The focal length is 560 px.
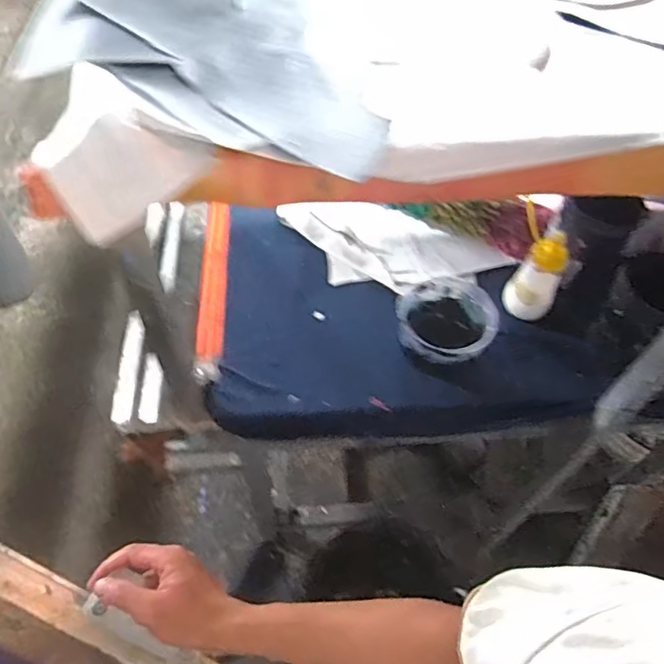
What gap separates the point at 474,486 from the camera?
1431 millimetres

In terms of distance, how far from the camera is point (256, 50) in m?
0.463

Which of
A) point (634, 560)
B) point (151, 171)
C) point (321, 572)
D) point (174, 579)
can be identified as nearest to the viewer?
point (151, 171)

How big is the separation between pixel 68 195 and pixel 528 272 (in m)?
0.645

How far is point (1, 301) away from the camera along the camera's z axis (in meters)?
1.870

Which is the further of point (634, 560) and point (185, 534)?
point (185, 534)

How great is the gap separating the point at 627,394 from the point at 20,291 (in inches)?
73.27

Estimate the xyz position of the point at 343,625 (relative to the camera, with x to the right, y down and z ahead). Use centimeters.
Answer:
(1.0, 24.8, 47.3)

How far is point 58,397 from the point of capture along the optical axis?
5.672 feet

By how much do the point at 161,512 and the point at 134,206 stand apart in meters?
1.316

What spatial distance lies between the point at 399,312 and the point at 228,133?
424mm

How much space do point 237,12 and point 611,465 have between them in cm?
128.4

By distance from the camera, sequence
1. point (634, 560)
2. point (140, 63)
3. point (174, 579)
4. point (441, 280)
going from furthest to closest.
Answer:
point (634, 560) > point (441, 280) > point (174, 579) > point (140, 63)

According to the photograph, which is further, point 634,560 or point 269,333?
point 634,560

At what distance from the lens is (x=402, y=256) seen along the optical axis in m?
0.919

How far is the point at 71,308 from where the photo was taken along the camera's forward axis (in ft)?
6.265

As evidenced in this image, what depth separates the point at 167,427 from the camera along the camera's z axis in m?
0.738

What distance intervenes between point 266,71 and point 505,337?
590 mm

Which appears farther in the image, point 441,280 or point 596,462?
point 596,462

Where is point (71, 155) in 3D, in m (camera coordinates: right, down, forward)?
(-0.176, -0.120, 0.380)

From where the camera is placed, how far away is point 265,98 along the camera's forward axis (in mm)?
423

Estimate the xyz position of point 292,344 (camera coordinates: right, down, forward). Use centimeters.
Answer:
(-5.7, 1.8, 82.1)

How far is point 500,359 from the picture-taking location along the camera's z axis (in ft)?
2.963
